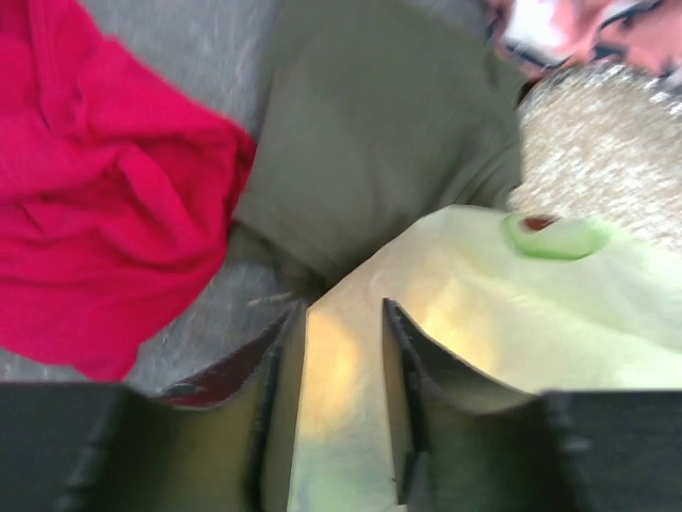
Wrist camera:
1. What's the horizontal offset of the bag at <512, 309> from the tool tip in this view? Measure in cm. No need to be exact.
right by 8 cm
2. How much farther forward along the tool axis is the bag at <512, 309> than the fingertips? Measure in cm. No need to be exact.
3 cm
